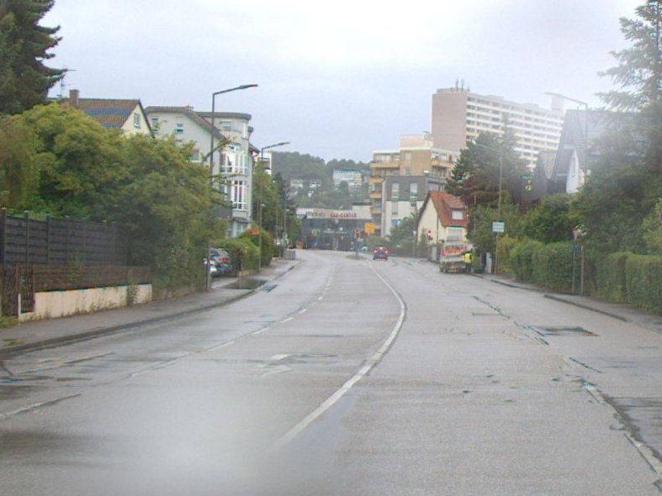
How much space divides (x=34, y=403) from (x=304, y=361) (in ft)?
23.9

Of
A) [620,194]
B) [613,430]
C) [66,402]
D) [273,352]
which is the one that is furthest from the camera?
[620,194]

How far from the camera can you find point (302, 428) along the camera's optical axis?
1356 cm

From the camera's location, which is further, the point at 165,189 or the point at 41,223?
the point at 165,189

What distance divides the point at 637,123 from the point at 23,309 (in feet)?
110

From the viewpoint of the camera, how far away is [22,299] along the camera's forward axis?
32.6 meters

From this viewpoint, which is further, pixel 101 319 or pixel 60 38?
pixel 60 38

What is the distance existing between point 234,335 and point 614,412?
1622 cm

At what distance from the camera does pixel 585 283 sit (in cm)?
5962

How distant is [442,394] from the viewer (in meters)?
16.6

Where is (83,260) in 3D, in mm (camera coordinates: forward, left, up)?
(39940, 6906, -346)

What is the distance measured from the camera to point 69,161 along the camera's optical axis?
4676 cm

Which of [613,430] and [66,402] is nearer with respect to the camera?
[613,430]

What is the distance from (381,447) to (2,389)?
715 cm

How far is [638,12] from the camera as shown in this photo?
186 ft

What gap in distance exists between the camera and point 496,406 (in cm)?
1549

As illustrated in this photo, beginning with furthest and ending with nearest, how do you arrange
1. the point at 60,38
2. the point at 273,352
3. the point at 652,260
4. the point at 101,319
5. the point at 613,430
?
the point at 60,38 > the point at 652,260 > the point at 101,319 > the point at 273,352 > the point at 613,430

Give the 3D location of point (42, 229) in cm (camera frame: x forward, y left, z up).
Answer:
(3713, 748, 47)

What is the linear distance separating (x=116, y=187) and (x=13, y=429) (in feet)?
112

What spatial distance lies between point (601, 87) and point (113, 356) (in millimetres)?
37236

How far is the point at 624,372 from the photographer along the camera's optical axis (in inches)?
776

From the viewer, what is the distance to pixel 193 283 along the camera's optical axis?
56678 mm

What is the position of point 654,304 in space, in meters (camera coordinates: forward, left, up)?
(43.11, -10.43, -1.76)
